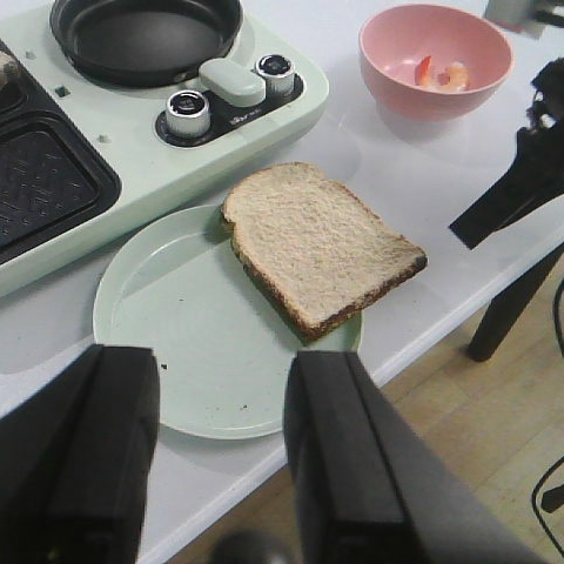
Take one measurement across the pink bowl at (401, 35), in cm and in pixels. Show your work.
True size: about 13.1 cm
Opposite edges: (361, 62), (511, 62)
Size in pixels = 511 - 361 = 150 px
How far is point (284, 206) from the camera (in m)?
0.44
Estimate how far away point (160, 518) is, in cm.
33.8
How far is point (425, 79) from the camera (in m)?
0.56
